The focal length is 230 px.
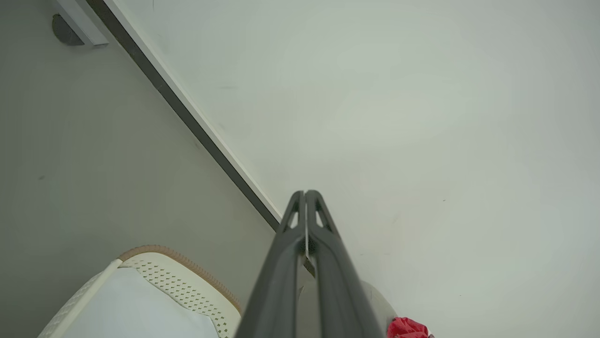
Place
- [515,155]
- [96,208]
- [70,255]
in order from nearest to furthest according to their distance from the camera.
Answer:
[70,255] < [96,208] < [515,155]

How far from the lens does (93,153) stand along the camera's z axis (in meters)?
0.449

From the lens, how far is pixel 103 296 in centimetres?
32.9

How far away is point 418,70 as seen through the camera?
534mm

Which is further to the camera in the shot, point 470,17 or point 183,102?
point 183,102

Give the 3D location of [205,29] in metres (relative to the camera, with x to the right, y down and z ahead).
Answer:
(-0.226, -0.335, 0.556)

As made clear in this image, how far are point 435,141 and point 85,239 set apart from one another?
0.802m

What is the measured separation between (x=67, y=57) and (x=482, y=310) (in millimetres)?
1637

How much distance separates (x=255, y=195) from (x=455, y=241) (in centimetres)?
71.8

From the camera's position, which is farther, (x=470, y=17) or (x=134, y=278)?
(x=470, y=17)

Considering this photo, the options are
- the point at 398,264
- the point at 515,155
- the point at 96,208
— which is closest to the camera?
the point at 96,208

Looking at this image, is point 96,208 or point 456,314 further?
point 456,314

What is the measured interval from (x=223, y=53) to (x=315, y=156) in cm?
36.2

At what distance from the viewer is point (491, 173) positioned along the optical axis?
0.627 meters

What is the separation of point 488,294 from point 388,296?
0.402 metres

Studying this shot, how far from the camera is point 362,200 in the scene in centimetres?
74.1

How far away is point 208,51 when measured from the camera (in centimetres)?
58.1

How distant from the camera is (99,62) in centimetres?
52.9

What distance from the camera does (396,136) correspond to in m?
0.619

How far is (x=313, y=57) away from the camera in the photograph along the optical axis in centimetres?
55.4

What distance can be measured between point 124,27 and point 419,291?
1.348 m

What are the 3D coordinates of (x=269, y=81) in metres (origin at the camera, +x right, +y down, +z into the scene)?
(-0.076, -0.224, 0.596)

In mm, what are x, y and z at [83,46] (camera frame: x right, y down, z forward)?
(-493, -280, 504)
